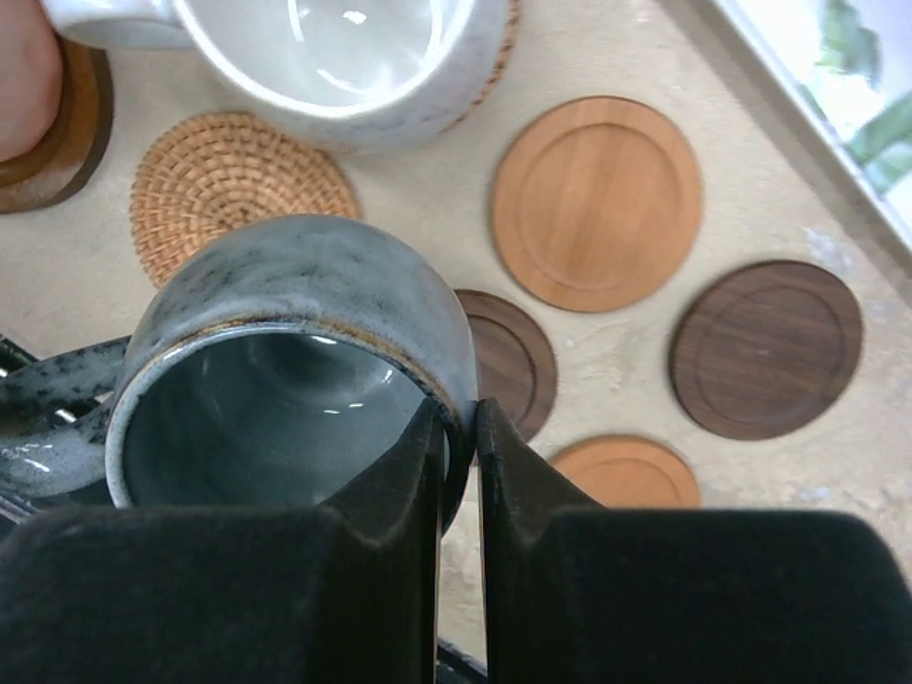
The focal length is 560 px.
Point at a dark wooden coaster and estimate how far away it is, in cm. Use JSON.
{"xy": [767, 342], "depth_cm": 25.9}
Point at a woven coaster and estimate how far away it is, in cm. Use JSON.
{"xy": [223, 171], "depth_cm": 23.2}
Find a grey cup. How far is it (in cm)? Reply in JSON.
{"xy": [289, 352], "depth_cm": 19.1}
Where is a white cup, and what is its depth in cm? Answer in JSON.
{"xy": [346, 74], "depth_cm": 21.4}
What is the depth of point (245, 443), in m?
0.171
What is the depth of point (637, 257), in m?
0.244
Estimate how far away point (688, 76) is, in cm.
22.5
